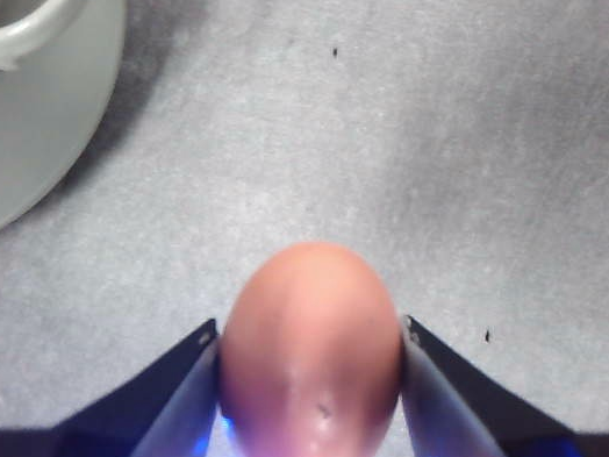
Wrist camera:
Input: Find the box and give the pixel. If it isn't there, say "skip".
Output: skip
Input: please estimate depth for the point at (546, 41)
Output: Around 26.9 centimetres
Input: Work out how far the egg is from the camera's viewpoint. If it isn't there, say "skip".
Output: Around 10.3 centimetres
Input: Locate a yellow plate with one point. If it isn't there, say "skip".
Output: skip
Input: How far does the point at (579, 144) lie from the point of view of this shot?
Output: Around 26.6 centimetres
